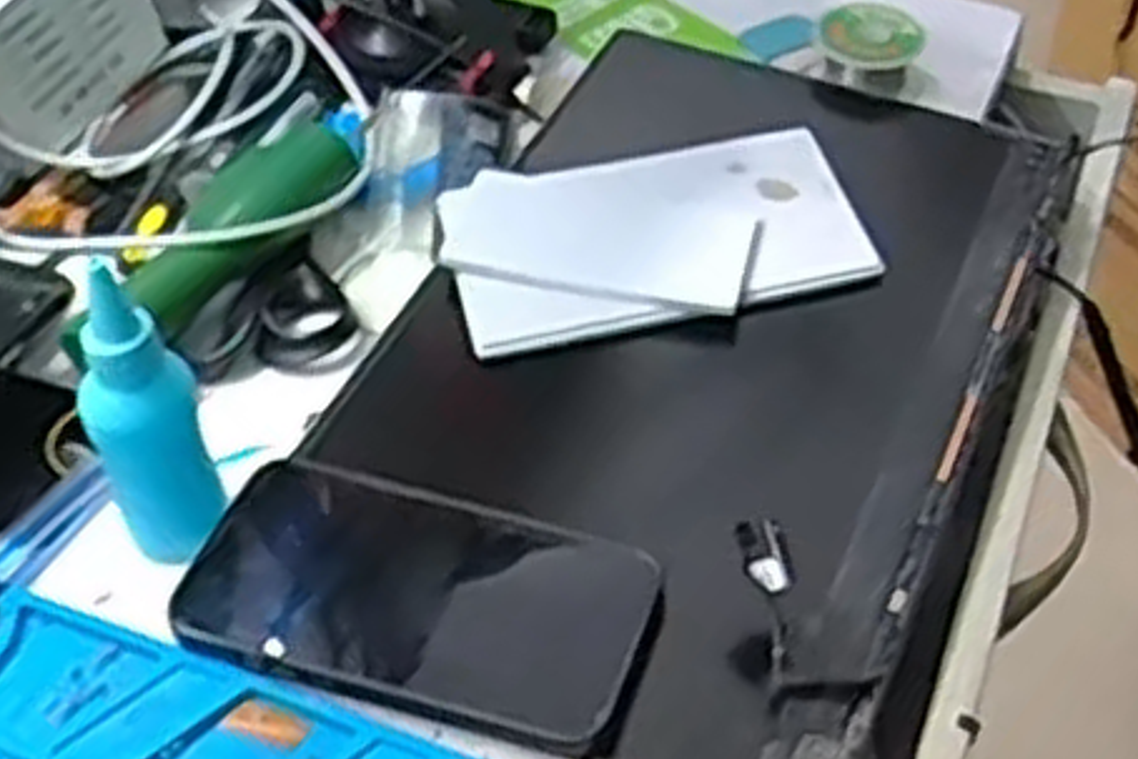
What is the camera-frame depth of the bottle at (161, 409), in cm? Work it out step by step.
Edge pixels: (91, 260), (190, 561)
Real size parallel to the image plane ≈ 10.3 cm
Size in pixels = √((190 - 91)² + (561 - 260)²) = 317 px
Focal length ≈ 1570 px
Distance from the camera = focal length × real size / size in pixels = 1570 × 10.3 / 317 = 51.0 cm
